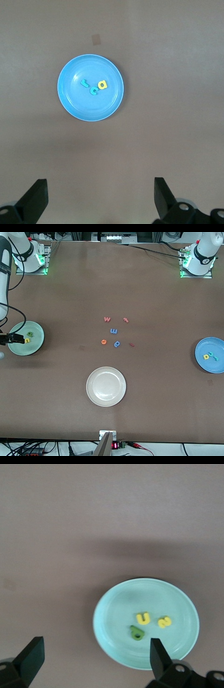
Q: What's the depth to the green plate at (123, 604) in centimeters?
A: approximately 36 centimeters
Q: Quick check: how far is the green plate at (123, 604) from pixel (160, 633) in centimeters?
A: approximately 10 centimeters
Q: Does the camera see pixel (211, 515) at a greater distance than pixel (50, 567)?
A: nope
Q: the depth at pixel (214, 586) in centimeters?
A: approximately 33 centimeters
Q: Is the separation between pixel (79, 534) and the camera under 20 centimeters?
A: nope
Q: What's the camera's distance to pixel (87, 566) in centimeters?
A: approximately 36 centimeters
